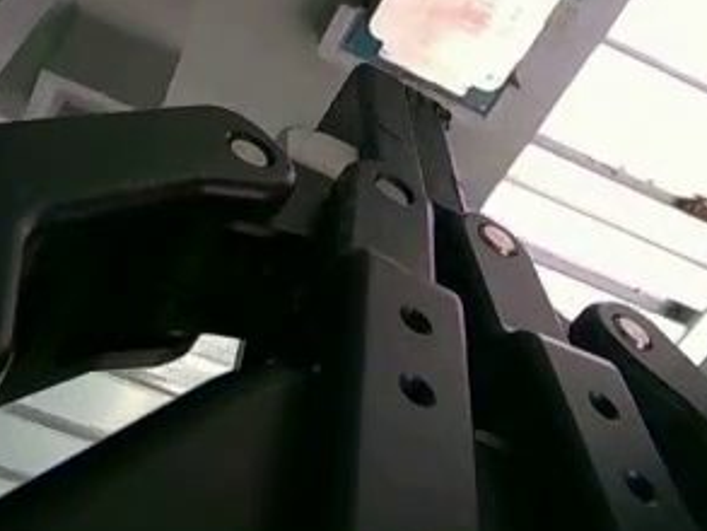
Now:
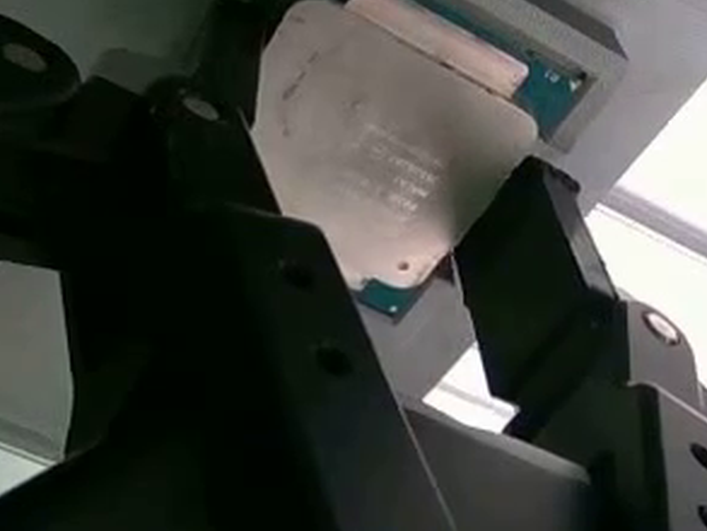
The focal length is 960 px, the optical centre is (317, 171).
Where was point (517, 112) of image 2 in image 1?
out of view
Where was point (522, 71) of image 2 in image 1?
out of view
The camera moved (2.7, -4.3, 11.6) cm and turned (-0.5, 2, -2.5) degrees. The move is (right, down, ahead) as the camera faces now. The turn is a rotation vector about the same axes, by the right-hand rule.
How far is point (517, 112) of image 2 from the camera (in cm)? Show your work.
Match in image 1: out of view, so can't triangulate
Estimated depth ≈ 14.3 cm
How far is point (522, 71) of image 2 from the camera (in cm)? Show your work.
Match in image 1: out of view, so can't triangulate
Estimated depth ≈ 14.0 cm
